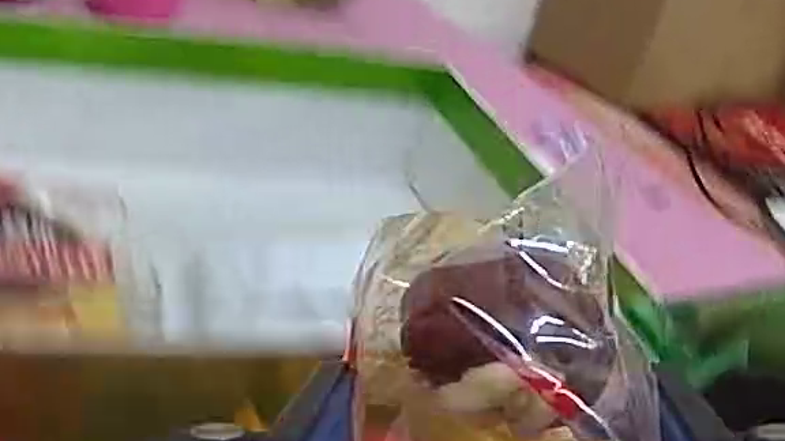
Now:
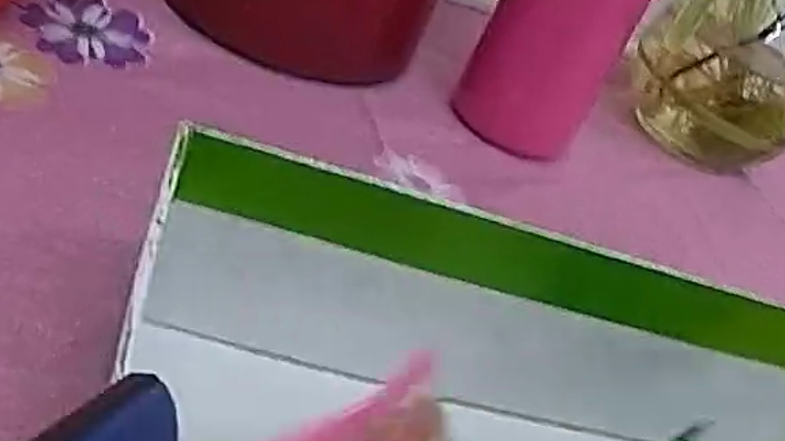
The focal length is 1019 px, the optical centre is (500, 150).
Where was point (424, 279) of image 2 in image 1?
[33, 73]
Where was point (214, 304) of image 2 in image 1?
out of view
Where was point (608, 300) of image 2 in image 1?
[155, 62]
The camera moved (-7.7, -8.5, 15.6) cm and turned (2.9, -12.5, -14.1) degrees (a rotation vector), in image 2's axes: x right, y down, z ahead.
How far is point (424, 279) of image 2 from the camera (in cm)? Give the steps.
Same point in image 1: (33, 73)
Lens distortion: too large to triangulate
Depth ~ 28.3 cm
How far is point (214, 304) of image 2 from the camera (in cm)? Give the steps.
Same point in image 1: out of view, so can't triangulate
Depth ~ 27.8 cm
